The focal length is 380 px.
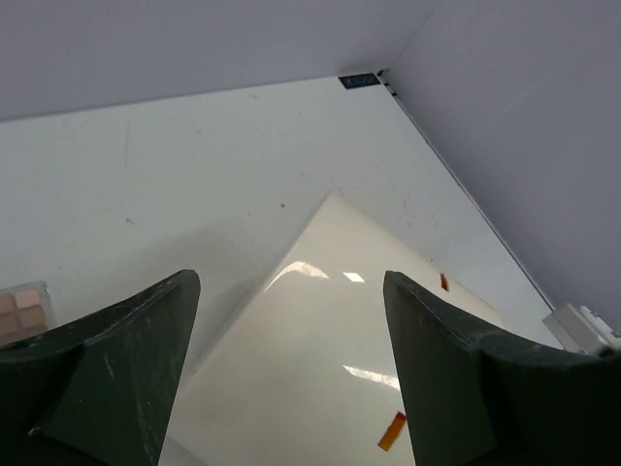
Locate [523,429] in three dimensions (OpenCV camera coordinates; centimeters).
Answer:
(3.4, 3.0, 5.9)

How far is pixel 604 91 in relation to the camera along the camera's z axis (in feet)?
1.953

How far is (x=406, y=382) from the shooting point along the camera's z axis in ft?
0.384

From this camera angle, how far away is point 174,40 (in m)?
0.477

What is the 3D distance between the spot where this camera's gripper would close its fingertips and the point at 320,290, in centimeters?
7.9

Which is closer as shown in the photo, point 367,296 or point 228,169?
point 367,296

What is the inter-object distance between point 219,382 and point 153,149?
15.29 inches

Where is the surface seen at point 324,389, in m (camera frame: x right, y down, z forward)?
(0.012, 0.086, 0.213)

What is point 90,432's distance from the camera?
0.077 meters

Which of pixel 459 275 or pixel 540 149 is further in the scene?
pixel 540 149

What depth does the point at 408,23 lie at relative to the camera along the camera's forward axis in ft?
2.413

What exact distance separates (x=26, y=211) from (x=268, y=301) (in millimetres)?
343

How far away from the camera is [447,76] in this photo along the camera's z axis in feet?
2.520

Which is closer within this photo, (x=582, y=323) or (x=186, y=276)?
(x=186, y=276)

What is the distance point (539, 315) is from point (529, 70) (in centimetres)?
43.5

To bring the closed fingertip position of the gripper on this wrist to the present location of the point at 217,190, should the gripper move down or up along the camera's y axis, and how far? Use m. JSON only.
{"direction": "up", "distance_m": 0.079}

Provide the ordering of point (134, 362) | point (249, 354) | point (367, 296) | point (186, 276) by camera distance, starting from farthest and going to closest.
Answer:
point (367, 296) → point (249, 354) → point (186, 276) → point (134, 362)

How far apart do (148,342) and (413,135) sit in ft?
2.480

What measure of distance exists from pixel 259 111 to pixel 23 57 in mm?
315

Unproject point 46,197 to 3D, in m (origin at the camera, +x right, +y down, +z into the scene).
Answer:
(-0.287, -0.044, 0.420)

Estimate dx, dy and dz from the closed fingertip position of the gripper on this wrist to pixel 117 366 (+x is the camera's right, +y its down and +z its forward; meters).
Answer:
(-0.037, 0.013, -0.063)

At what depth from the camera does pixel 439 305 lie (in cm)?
10.7

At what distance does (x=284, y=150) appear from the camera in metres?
0.602

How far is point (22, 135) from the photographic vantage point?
0.440 m

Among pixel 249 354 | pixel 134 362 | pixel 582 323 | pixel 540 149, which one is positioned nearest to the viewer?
pixel 134 362

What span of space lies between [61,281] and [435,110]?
751 millimetres

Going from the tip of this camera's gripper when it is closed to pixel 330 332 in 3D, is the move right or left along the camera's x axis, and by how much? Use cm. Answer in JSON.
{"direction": "right", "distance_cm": 2.1}
